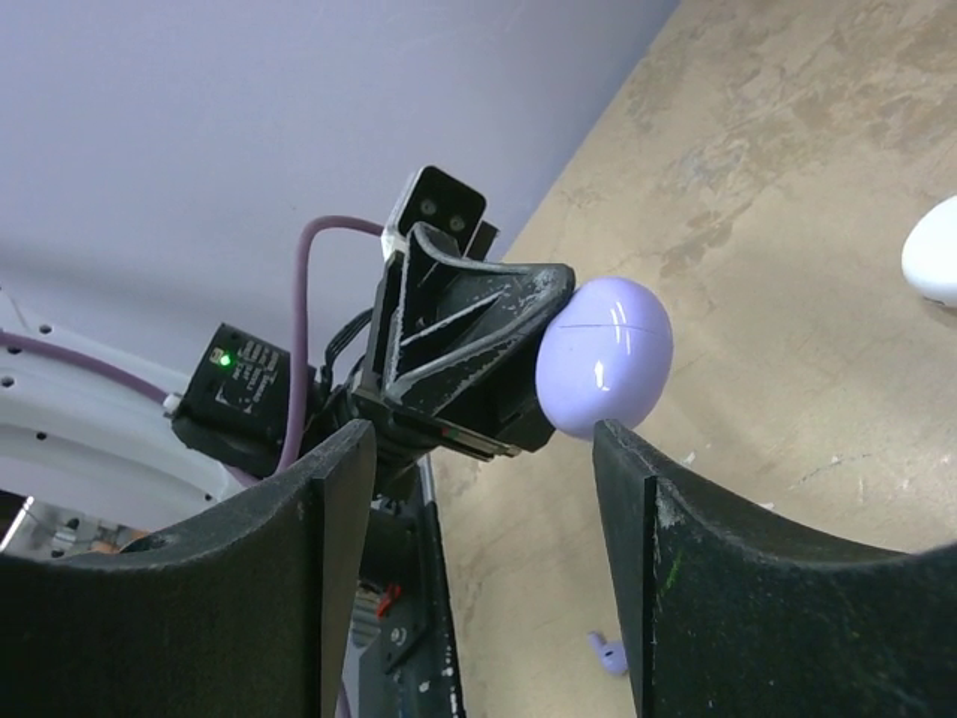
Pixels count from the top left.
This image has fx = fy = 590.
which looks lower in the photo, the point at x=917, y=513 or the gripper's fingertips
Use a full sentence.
In the photo, the point at x=917, y=513 appears lower than the gripper's fingertips.

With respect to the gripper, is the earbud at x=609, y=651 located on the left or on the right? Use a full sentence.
With respect to the fingers, the earbud at x=609, y=651 is located on the right.

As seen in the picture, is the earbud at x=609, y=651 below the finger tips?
Yes.

